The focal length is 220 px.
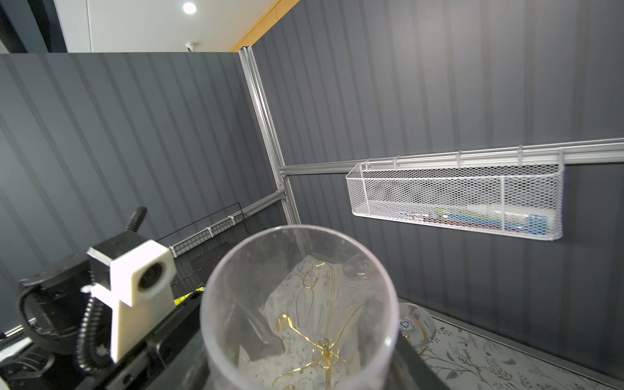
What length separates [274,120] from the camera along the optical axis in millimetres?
923

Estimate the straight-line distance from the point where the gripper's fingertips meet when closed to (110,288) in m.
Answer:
0.136

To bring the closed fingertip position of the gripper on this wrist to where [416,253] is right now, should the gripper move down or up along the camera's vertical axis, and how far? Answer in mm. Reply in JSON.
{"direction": "down", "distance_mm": 132}

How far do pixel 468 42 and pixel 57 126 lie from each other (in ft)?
3.104

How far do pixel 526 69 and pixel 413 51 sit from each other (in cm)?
20.3

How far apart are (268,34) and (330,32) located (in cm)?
27.7

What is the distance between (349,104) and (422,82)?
20.2cm

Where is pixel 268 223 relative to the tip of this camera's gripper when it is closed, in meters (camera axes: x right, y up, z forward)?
(-0.143, -0.087, 0.874)

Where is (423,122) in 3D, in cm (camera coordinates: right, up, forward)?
(29.9, 15.5, 52.9)

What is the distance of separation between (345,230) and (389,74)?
1.727ft

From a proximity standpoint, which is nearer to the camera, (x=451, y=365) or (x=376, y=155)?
(x=451, y=365)

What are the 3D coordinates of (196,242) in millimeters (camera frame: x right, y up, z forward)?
(-354, -167, 747)

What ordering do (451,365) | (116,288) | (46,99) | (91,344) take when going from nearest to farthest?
(451,365)
(116,288)
(91,344)
(46,99)

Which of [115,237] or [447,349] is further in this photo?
[115,237]

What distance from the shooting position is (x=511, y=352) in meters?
0.527

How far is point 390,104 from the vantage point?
57.0cm

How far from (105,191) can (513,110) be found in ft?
3.196

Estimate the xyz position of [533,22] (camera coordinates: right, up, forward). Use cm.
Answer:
(38.9, 26.1, 36.4)

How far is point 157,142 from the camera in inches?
26.86

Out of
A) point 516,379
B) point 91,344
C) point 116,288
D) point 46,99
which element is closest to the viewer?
point 116,288

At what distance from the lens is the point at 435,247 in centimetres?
62.8

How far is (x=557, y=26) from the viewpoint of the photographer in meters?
0.349

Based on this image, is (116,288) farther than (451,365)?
Yes

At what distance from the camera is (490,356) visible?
532 mm

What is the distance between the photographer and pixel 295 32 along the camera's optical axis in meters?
0.696

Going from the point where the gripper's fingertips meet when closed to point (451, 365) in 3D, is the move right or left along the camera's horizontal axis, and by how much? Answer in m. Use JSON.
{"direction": "right", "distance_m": 0.046}

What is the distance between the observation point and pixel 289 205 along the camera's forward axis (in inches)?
40.20
